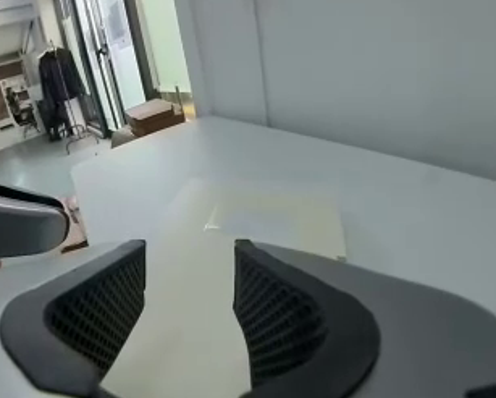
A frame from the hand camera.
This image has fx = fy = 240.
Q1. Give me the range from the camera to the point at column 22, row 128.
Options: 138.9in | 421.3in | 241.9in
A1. 138.9in

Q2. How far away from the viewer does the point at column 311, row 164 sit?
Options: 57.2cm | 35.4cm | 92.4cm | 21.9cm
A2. 57.2cm

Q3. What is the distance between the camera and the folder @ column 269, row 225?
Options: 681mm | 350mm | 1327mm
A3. 350mm

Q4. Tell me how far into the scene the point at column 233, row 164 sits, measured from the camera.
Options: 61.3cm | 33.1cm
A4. 61.3cm

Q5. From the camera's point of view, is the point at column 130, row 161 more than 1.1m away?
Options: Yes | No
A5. No

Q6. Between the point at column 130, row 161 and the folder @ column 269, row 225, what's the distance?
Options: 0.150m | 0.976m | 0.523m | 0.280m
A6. 0.523m

